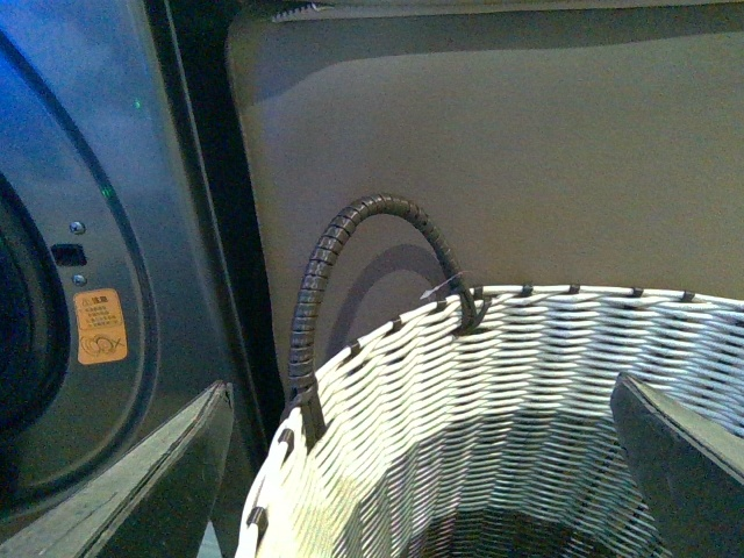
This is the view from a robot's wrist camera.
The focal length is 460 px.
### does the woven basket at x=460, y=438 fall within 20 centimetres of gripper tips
nope

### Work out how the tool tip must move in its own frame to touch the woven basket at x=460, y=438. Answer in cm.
right by 6.2 centimetres, down by 22.0 centimetres and forward by 18.1 centimetres

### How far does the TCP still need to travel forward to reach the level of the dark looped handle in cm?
15.9 centimetres

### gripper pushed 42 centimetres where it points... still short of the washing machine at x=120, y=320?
nope

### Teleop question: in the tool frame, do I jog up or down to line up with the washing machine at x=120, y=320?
down

